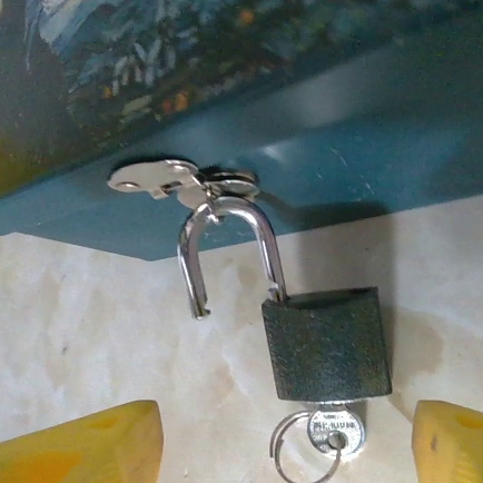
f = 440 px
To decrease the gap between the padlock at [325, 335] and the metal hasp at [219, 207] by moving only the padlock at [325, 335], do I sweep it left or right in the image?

left

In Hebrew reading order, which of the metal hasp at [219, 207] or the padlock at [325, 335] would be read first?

the padlock

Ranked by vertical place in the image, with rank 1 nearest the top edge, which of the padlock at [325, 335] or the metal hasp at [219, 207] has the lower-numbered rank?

the metal hasp

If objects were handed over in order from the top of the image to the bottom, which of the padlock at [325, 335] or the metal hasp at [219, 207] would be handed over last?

the padlock

